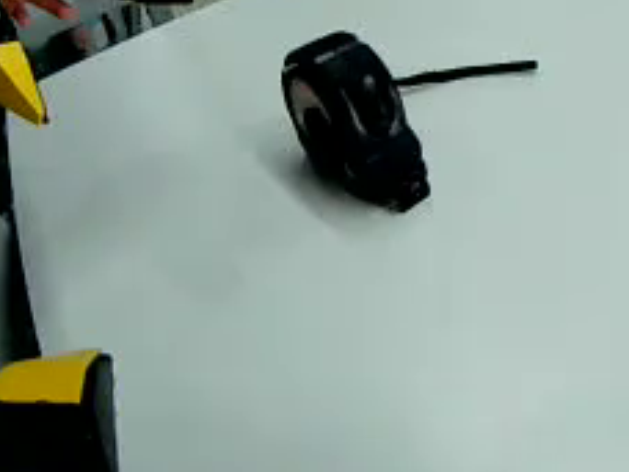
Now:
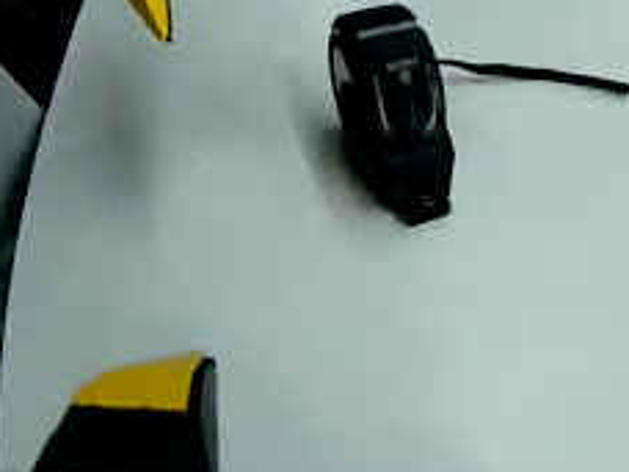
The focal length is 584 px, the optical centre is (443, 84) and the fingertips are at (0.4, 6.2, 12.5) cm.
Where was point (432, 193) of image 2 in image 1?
[413, 178]
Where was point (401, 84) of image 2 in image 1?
[367, 89]
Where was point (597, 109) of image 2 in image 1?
[518, 87]
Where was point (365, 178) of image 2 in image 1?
[345, 183]
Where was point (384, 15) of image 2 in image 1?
[331, 41]
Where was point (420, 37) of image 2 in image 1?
[367, 50]
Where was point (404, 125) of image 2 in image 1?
[376, 126]
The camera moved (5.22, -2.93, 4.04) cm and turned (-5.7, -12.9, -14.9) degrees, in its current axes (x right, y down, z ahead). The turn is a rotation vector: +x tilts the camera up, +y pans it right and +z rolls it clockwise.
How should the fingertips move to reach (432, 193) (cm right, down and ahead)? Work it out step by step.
Match in image 1: (413, 178)
Lens distortion: small
With the camera's turn undone = (413, 178) rotated by (5.7, 12.9, 14.9) degrees = (528, 126)
Shift in x = 528 - 432 = 96 px
Pixels from centre = 528 - 443 = 85 px
Depth = (focal length * move right - pixels from centre * move ahead) / shift = (584 * 5.22 - 85 * 4.04) / 96 = (3048.48 - 343.4) / 96 = 2705.08 / 96 = 28.2 cm
Right of the camera = (x - centre x) * depth / focal length = (432 - 443) * 28.2 / 584 = -0.5 cm
Down from the camera = (y - centre y) * depth / focal length = (193 - 84) * 28.2 / 584 = 5.3 cm
Offset = (right, down, depth) - fingertips = (-0.5, 5.3, 28.2) - (0.4, 6.2, 12.5) = (-0.9, -0.9, 15.7) cm
Would closing now pinch that exact spot? no
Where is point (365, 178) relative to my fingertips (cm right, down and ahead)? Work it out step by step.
Match in image 1: (345, 183)
Lens distortion: small
With the camera's turn undone = (345, 183) rotated by (5.7, 12.9, 14.9) degrees = (462, 112)
Shift in x = 462 - 365 = 97 px
Pixels from centre = 462 - 443 = 19 px
Depth = (focal length * move right - pixels from centre * move ahead) / shift = (584 * 5.22 - 19 * 4.04) / 97 = (3048.48 - 76.76) / 97 = 2971.72 / 97 = 30.6 cm
Right of the camera = (x - centre x) * depth / focal length = (365 - 443) * 30.6 / 584 = -4.1 cm
Down from the camera = (y - centre y) * depth / focal length = (178 - 84) * 30.6 / 584 = 4.9 cm
Offset = (right, down, depth) - fingertips = (-4.1, 4.9, 30.6) - (0.4, 6.2, 12.5) = (-4.5, -1.3, 18.1) cm
Would closing now pinch that exact spot? no
